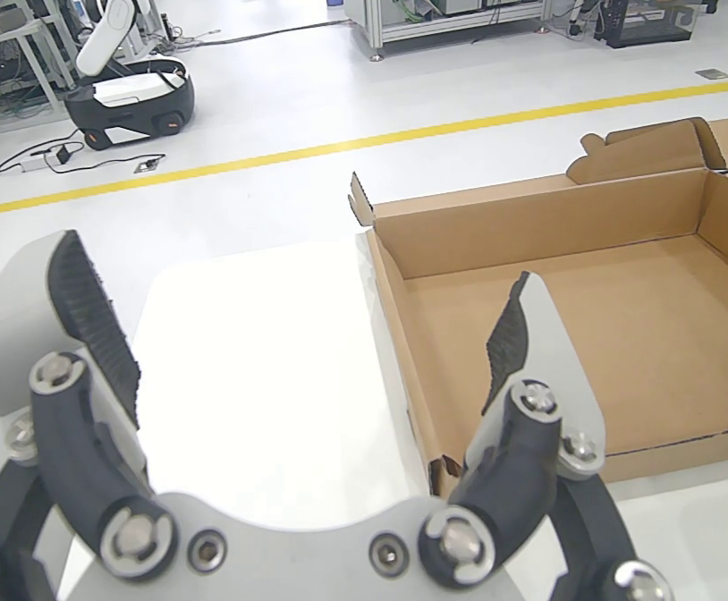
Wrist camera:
Q: Point column 9, row 156 vs the cardboard box at column 631, row 330: is the first one farther from the camera?
1: Yes 2: No
A: 1
Q: Please report the distance between the lens and point column 510, row 99.
1: 7 feet 2: 15 feet 3: 10 feet
A: 1
Q: is point column 529, row 194 nearer to camera compared to point column 564, row 85
1: No 2: Yes
A: 2
